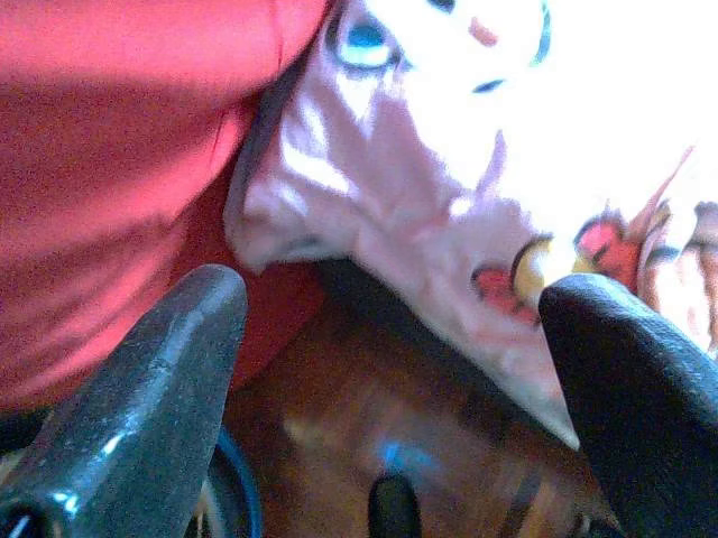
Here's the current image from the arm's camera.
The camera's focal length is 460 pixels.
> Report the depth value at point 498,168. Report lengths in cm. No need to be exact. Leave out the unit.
30
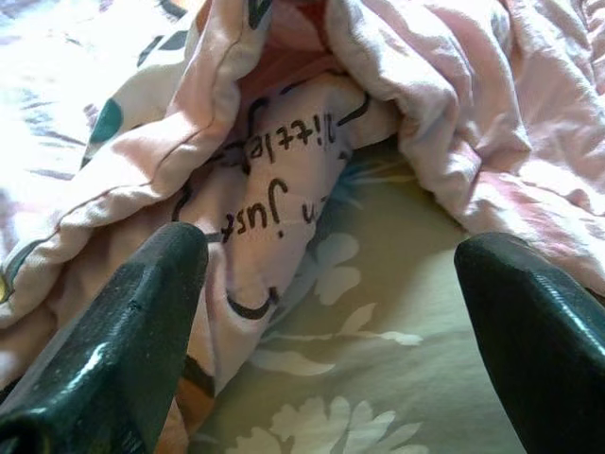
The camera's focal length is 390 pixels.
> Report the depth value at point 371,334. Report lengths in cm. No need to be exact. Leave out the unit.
19
